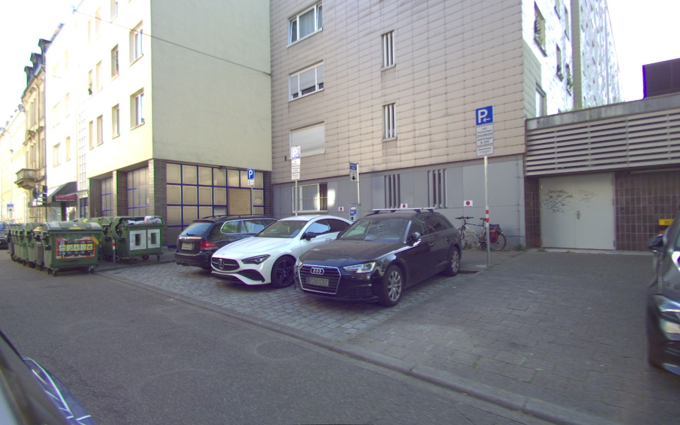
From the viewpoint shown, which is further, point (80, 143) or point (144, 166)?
point (80, 143)

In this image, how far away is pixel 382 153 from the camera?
14.0 m

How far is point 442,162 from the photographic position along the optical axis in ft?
40.3

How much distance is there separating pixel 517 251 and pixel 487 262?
2.84 m

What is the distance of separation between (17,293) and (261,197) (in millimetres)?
11619

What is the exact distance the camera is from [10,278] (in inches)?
378

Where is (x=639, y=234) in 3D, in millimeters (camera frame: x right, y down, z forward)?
(8355, 617, 9692)

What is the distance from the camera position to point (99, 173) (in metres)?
18.4

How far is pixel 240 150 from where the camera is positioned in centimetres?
1716

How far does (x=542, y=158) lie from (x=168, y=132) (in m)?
13.8

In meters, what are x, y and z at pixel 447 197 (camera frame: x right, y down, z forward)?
(3.96, -0.49, 12.37)

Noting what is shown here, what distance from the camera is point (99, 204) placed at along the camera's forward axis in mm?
20132

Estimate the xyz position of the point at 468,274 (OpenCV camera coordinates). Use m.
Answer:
(3.07, 1.41, 8.14)

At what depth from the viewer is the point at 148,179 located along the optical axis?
15477mm

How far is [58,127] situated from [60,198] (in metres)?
7.32

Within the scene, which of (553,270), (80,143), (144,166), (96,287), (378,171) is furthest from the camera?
(80,143)

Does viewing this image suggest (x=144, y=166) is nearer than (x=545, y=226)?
No

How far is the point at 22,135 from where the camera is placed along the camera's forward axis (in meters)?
34.9

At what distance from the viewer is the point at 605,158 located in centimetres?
1009

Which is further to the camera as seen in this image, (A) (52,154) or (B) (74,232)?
(A) (52,154)

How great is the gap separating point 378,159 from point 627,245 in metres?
8.25

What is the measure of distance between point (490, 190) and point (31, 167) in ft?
121

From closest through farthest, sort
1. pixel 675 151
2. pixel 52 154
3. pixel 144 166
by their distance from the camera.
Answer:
pixel 675 151 < pixel 144 166 < pixel 52 154
